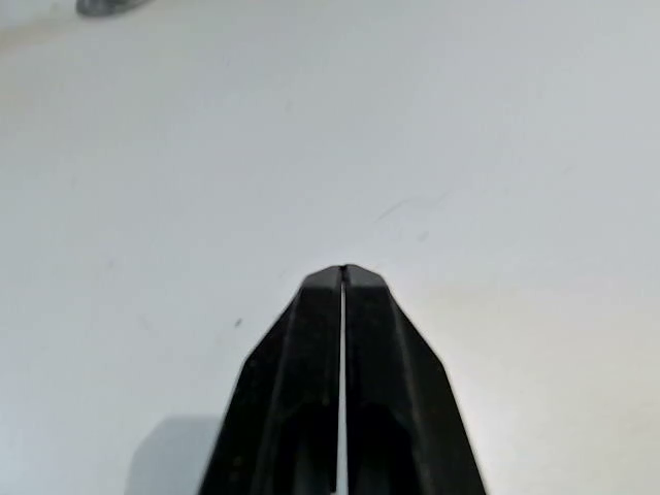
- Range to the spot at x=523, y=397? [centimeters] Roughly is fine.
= 9
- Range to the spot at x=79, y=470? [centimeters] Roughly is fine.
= 9
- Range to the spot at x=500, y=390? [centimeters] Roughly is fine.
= 9
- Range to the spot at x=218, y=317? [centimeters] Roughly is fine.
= 11
